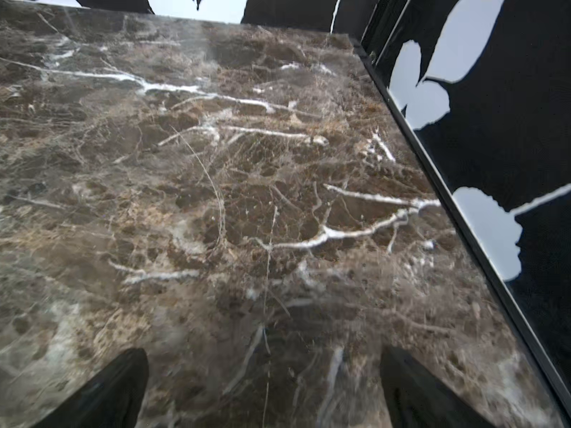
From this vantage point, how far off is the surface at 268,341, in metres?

approx. 0.153 metres

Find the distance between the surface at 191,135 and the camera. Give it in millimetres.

approx. 224 millimetres

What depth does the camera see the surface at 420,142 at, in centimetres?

approx. 37.7 centimetres

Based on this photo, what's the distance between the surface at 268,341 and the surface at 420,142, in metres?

approx. 0.350 metres

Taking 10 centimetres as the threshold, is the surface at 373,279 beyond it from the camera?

yep

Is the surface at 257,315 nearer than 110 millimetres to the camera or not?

nope

